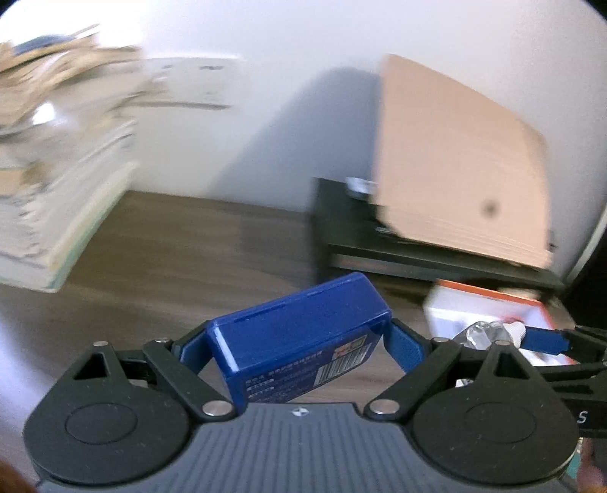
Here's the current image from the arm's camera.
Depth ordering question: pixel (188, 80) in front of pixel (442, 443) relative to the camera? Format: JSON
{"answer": false}
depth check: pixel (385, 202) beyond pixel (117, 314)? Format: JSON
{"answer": true}
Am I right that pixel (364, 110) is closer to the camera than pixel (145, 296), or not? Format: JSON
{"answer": false}
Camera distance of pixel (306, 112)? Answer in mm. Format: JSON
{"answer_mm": 408}
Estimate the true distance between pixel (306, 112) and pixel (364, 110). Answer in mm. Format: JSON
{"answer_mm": 95}
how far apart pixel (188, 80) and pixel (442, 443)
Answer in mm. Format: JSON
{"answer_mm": 493}
